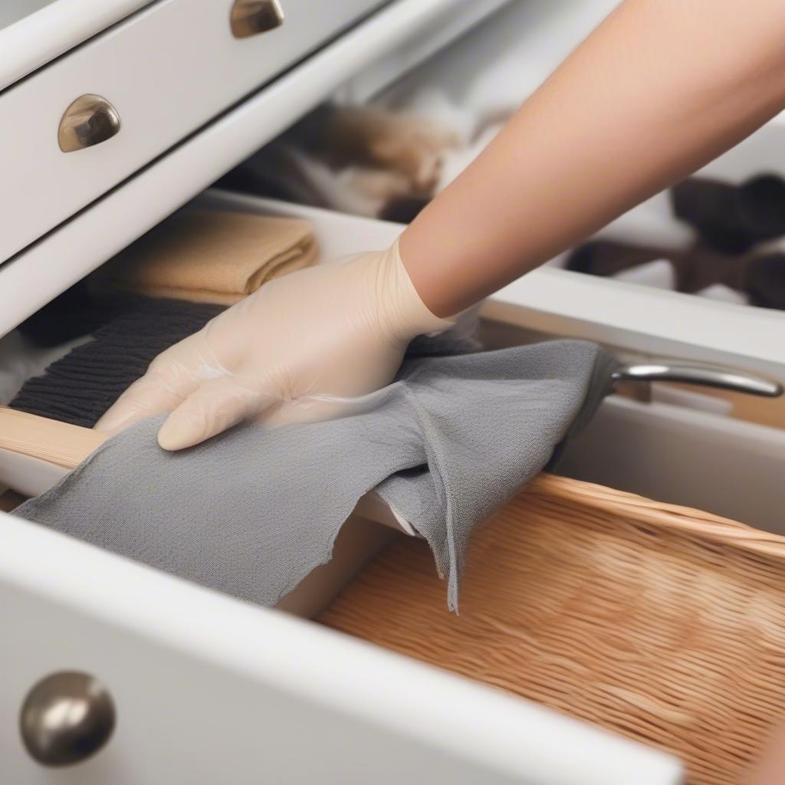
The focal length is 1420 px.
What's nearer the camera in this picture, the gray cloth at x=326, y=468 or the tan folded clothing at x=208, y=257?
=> The gray cloth is in front.
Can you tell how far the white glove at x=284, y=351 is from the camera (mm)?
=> The depth is 743 millimeters.
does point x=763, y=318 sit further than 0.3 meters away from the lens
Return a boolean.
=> True
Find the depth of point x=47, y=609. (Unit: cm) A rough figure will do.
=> Close to 49 centimeters.
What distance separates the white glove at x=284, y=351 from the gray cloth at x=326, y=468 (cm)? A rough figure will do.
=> I'd say 10 centimeters.
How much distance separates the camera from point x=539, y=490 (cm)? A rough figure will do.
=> It's 72 centimeters away.
